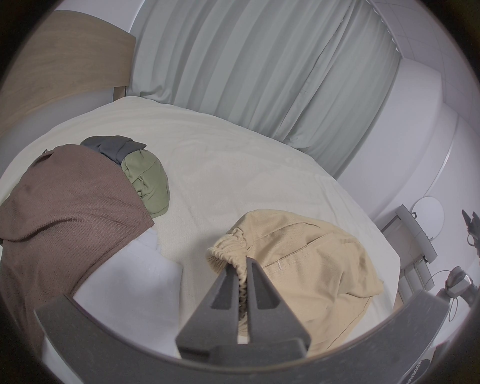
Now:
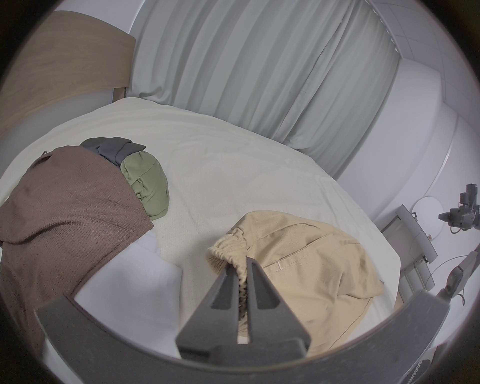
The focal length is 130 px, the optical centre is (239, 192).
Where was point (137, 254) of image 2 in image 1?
[138, 251]
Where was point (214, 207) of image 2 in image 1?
[214, 205]
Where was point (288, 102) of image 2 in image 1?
[288, 101]
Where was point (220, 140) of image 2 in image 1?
[220, 139]
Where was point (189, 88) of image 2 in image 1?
[189, 87]
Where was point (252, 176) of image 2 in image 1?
[252, 175]
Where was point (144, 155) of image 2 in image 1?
[144, 154]
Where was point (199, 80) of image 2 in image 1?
[199, 79]
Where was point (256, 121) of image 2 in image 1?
[257, 120]
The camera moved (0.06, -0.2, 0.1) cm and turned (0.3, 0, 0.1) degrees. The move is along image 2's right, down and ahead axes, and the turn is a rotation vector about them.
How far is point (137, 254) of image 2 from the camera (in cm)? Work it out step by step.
In image 1: (138, 251)
Lens distortion: too large to triangulate
Depth ~ 11.5 cm
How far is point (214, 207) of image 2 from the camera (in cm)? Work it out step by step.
In image 1: (214, 205)
Lens distortion: small
Corrected for the turn = (214, 205) rotated by (-0.3, 0, -0.1) degrees = (214, 206)
Parallax in y = 206 - 207 = -1 px, too small to triangulate
Depth ~ 24.7 cm
